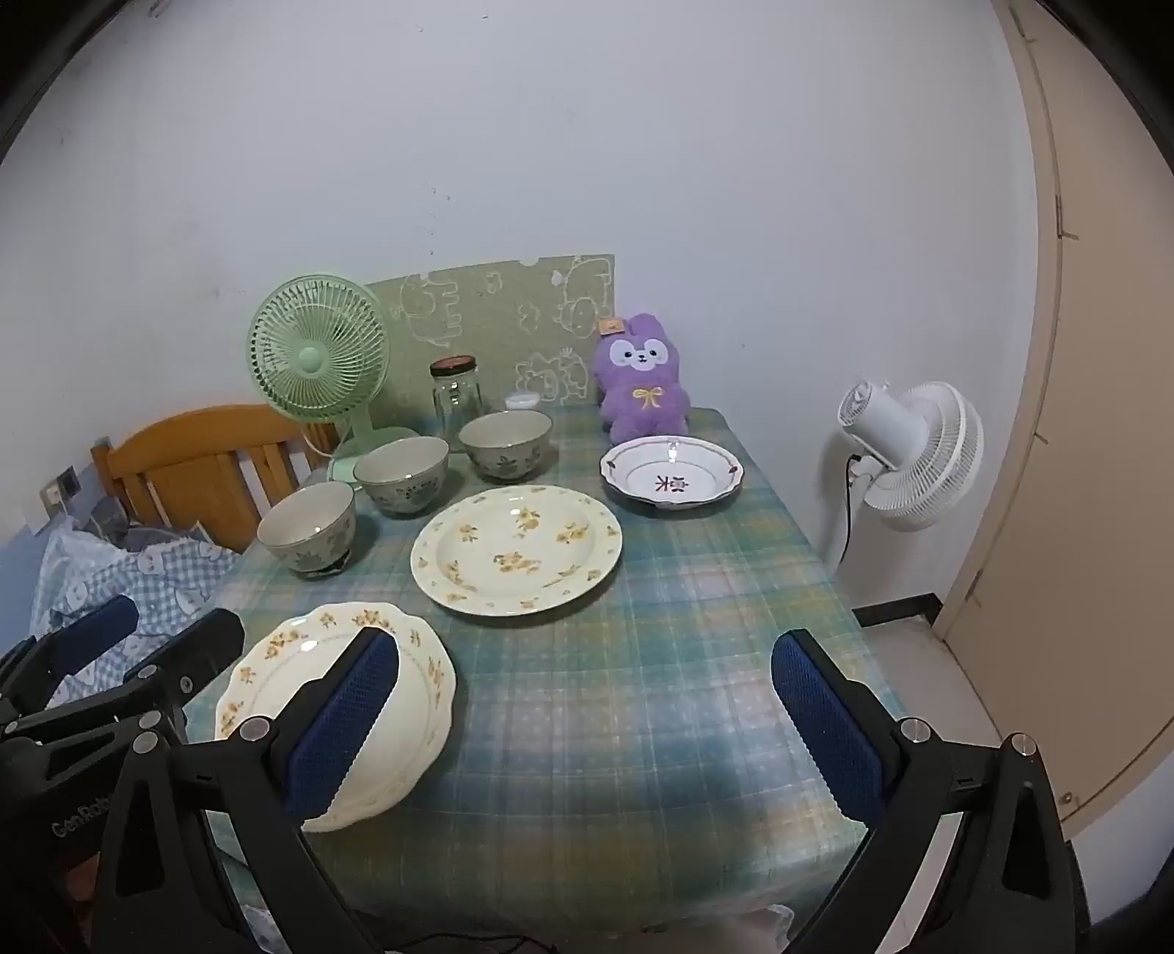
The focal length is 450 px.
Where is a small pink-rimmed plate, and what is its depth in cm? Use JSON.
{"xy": [666, 472], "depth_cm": 59.0}
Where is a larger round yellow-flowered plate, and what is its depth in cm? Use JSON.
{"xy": [507, 551], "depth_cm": 46.5}
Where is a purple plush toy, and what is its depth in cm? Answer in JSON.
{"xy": [637, 365], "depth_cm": 65.5}
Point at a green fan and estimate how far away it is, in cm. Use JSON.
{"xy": [320, 352], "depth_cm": 49.0}
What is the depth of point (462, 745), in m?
0.28
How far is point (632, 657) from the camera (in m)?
0.35
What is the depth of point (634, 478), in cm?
57.9
